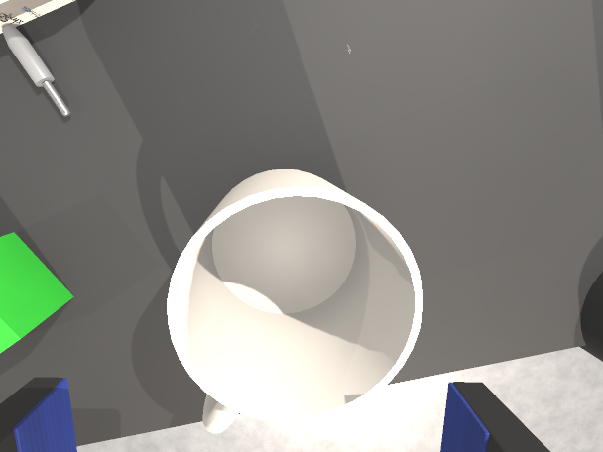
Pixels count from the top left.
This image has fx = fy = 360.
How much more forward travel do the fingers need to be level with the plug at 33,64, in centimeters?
Looks like 10.4 cm.
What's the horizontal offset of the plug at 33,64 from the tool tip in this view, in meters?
About 0.115 m left.
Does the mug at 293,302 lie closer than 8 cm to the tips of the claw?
No.
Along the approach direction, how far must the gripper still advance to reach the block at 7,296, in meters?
0.079 m more.
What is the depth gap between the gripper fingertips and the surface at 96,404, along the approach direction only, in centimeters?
11.9 cm.
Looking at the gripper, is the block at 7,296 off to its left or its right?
From what I can see, left.
